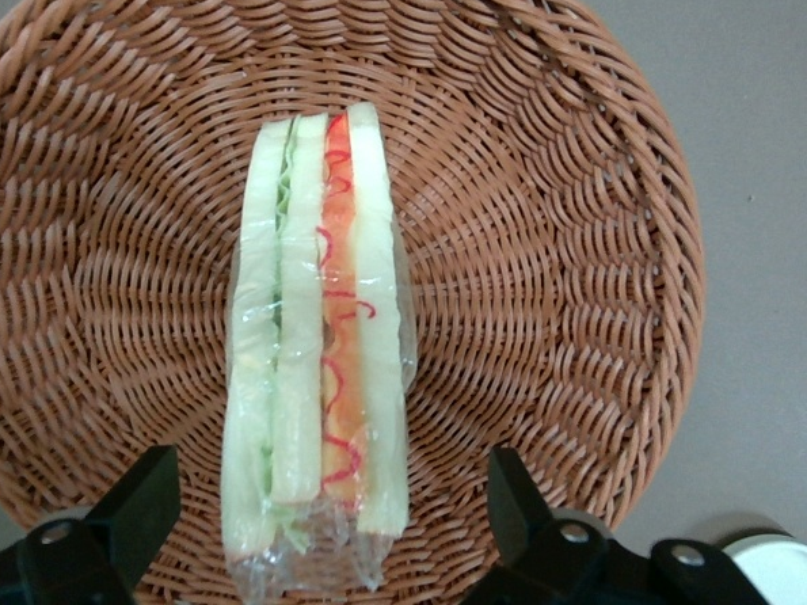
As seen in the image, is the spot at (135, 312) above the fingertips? yes
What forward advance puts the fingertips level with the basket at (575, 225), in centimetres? 6.6 cm
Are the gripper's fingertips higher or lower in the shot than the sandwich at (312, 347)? lower
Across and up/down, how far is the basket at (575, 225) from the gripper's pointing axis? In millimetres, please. right 95 mm, up 67 mm
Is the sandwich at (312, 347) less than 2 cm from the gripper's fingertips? no
